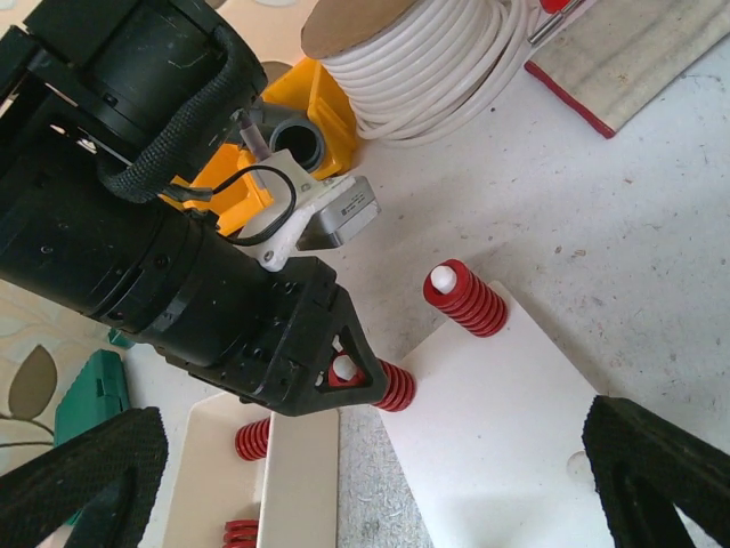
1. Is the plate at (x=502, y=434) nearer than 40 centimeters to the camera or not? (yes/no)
yes
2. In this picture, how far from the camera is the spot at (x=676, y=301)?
about 23.2 centimeters
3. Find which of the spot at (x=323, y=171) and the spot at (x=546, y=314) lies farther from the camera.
the spot at (x=323, y=171)
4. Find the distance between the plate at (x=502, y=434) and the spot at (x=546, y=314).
about 8.0 centimeters
